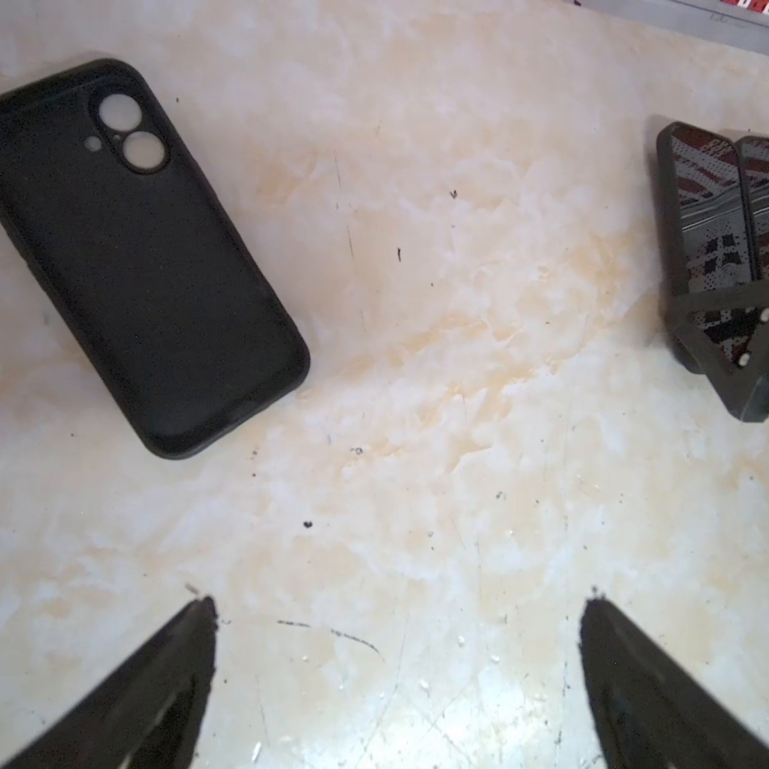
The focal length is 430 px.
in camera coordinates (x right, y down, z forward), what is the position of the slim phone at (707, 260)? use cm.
(19.7, -7.0, 27.3)
